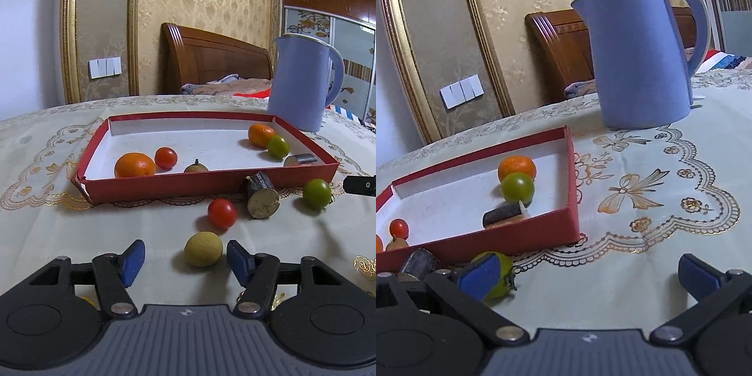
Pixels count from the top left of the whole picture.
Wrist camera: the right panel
Who is nearer to the camera, pixel x=459, y=151 or pixel x=450, y=140?
Answer: Pixel x=459, y=151.
Ranking the blue kettle at x=640, y=57 and pixel x=473, y=51 by distance from the camera, which comes out farther?
Answer: Pixel x=473, y=51.
Along the optical axis, what's the offset from pixel x=692, y=276 to pixel x=632, y=105?
Answer: 26.1 centimetres.
